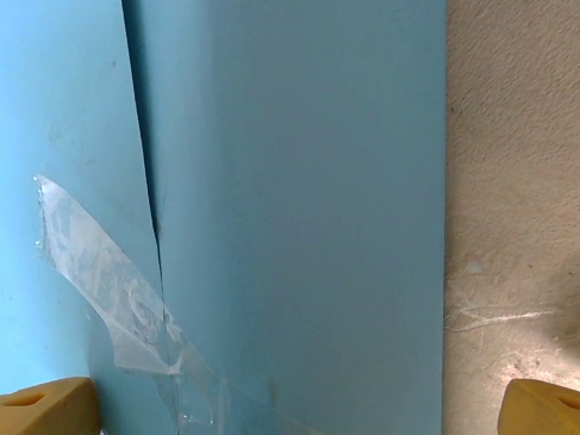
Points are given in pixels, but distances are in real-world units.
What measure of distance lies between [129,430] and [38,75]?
0.073 meters

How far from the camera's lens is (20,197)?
0.101 meters

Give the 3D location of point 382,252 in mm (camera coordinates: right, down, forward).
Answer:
(20, 7, 100)

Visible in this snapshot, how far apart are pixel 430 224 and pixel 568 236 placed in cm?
2.8

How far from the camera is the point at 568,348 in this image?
0.100m

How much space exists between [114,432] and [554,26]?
0.400 ft

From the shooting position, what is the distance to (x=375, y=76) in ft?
0.304

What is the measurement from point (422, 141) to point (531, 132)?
0.073 ft

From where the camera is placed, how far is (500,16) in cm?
9.6

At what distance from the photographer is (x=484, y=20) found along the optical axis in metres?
0.098

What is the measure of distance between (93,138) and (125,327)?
3.6 cm

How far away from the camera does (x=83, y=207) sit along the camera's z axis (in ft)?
0.297

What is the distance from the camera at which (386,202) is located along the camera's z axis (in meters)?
0.099

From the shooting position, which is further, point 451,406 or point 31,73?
point 451,406

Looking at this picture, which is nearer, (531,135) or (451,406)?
(531,135)

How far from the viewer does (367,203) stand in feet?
0.316

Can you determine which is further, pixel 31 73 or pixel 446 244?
pixel 446 244

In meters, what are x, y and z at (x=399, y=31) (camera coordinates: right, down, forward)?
(0.022, -0.037, 0.094)

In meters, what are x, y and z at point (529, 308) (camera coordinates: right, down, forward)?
(0.054, 0.020, 0.104)

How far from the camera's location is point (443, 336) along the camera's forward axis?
0.389 ft

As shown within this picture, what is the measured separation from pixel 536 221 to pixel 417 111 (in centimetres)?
3.5
